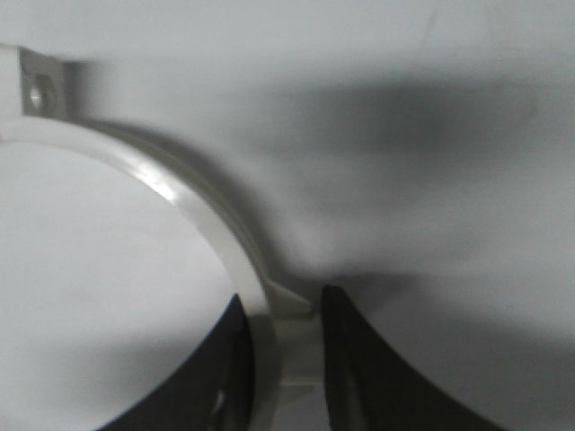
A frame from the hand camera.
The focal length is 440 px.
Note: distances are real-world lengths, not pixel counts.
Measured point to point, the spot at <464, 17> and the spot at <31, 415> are 165 mm apart.
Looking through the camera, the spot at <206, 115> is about 121 mm away.
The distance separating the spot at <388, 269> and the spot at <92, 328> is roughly 85 mm.
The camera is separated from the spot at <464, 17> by 118 mm.
